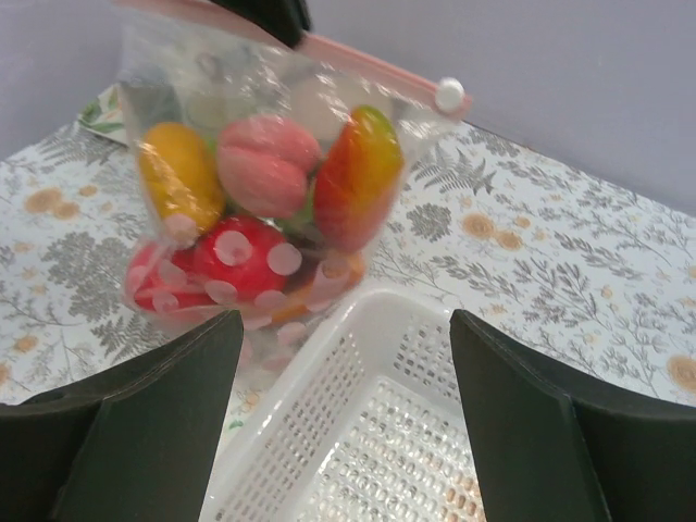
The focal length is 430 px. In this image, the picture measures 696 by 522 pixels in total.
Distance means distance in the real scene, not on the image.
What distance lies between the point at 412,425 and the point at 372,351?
0.077 meters

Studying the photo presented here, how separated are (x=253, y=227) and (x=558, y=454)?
0.272 metres

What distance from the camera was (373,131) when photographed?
26.2 cm

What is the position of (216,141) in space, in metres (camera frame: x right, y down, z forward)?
(-0.094, -0.089, 0.304)

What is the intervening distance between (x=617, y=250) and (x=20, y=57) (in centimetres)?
85.1

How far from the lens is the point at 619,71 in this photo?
1.646 ft

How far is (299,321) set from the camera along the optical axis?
36.7 centimetres

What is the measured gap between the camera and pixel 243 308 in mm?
340

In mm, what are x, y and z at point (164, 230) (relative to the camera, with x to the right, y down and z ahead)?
(-134, -26, 310)

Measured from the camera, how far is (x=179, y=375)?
9.7cm

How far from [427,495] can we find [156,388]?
33.7 cm

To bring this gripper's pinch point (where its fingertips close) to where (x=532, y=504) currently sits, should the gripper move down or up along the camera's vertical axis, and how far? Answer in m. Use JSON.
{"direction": "down", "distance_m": 0.028}

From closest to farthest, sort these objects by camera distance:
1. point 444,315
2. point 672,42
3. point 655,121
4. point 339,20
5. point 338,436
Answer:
1. point 444,315
2. point 338,436
3. point 672,42
4. point 655,121
5. point 339,20

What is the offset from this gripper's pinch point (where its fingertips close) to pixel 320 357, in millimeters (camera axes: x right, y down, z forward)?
(-20, 49, 172)

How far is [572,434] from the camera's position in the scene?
0.069 meters

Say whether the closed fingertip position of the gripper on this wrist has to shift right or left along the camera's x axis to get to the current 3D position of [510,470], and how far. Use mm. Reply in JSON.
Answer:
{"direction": "right", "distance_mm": 38}

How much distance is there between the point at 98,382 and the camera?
0.084 meters

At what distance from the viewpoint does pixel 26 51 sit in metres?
0.610

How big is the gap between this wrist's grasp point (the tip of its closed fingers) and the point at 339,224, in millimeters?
153

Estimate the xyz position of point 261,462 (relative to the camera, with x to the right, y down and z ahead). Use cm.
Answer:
(-6.0, 13.6, 29.4)

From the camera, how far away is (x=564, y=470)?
0.233 ft

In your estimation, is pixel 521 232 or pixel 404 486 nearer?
pixel 404 486

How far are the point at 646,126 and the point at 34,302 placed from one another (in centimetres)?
74.8

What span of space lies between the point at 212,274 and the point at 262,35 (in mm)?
166

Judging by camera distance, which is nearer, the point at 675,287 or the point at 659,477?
the point at 659,477

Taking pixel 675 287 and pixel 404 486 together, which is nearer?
pixel 404 486

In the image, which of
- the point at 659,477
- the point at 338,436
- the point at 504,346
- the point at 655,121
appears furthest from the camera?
the point at 655,121
